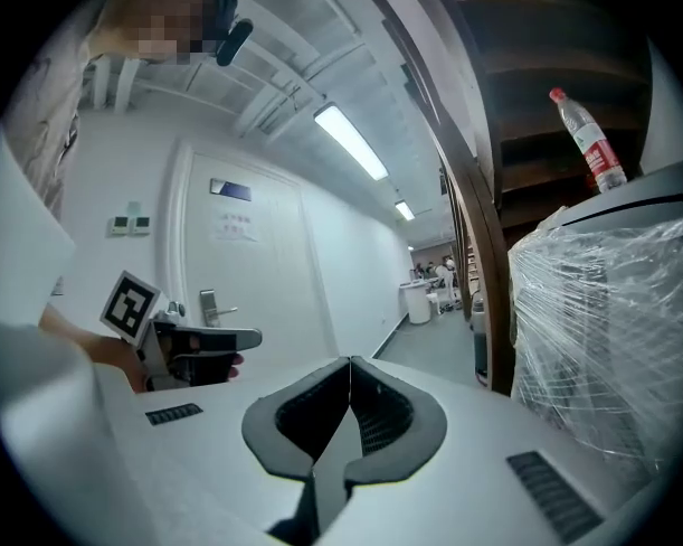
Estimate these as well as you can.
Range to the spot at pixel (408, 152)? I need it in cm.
187.2 cm

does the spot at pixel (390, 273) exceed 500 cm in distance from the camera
No

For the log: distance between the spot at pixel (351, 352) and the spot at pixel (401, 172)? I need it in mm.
2624 mm

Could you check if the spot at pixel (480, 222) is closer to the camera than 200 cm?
Yes

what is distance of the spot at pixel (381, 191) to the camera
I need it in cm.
285.3 cm

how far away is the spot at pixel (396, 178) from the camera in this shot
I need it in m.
2.470 m

